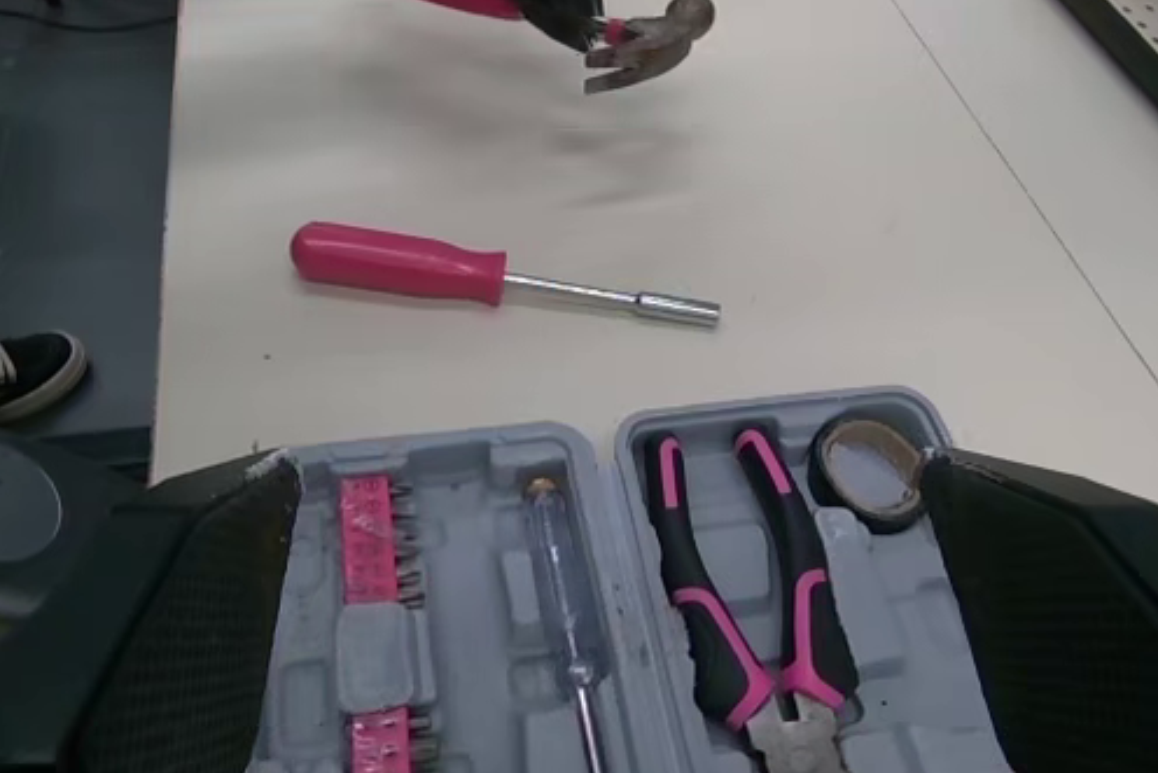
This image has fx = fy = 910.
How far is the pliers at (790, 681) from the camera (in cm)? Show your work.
Physical size ≈ 4.8 cm
Edges: (699, 706), (852, 665)
Apparent size = √((852 − 699)² + (706 − 665)²) = 158 px
Depth = focal length × physical size ÷ apparent size = 910 × 4.8 ÷ 158 = 27.6 cm
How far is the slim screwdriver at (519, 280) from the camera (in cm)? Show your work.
Physical size ≈ 17.2 cm
Edges: (290, 247), (720, 310)
Apparent size = √((720 − 290)² + (310 − 247)²) = 435 px
Depth = focal length × physical size ÷ apparent size = 910 × 17.2 ÷ 435 = 36.0 cm
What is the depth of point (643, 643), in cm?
26.9
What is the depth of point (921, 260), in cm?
39.1
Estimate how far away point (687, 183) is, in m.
0.410
